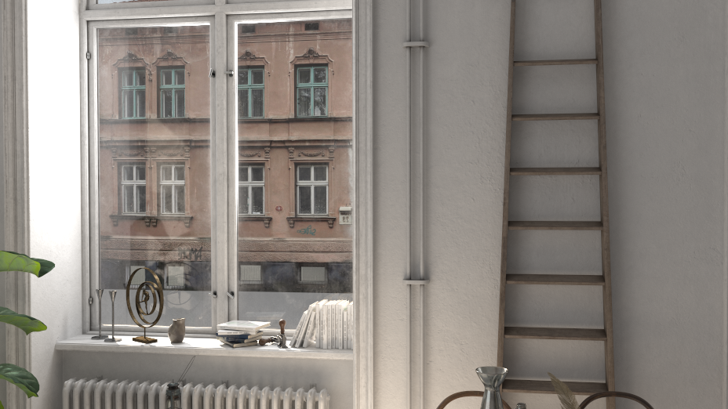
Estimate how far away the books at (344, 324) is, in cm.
386.2
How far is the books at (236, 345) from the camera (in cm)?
394.5
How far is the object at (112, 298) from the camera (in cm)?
401.9
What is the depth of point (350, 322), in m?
3.87
